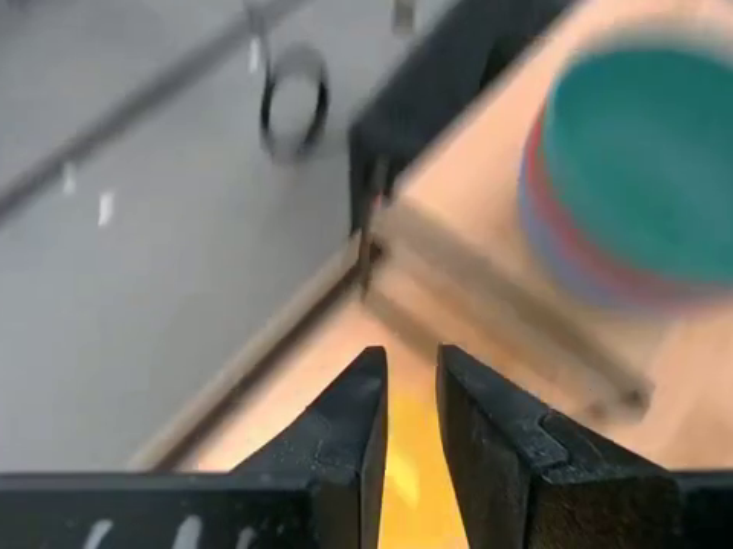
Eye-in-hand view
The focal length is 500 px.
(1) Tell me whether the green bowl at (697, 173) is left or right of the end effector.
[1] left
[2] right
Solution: [2] right
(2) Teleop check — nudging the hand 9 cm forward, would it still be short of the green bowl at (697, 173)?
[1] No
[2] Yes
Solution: [2] Yes
